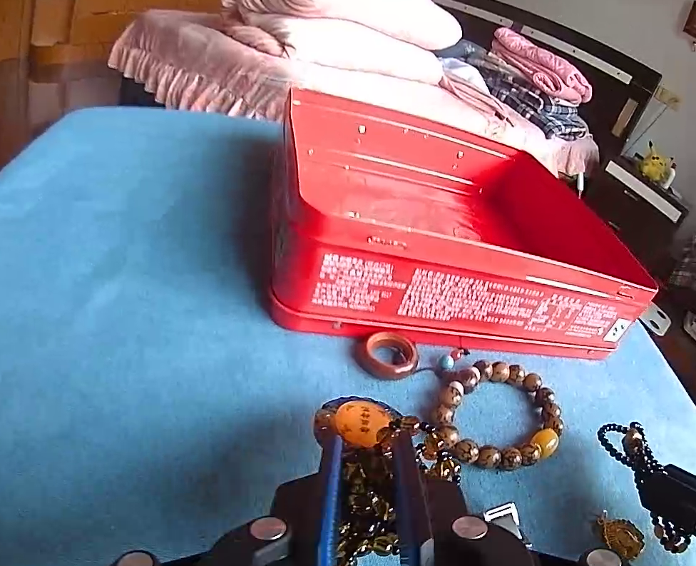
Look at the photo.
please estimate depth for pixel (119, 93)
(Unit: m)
2.178 meters
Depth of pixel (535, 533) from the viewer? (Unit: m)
0.155 meters
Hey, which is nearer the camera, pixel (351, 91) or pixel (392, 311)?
pixel (392, 311)
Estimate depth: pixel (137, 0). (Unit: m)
2.414 meters
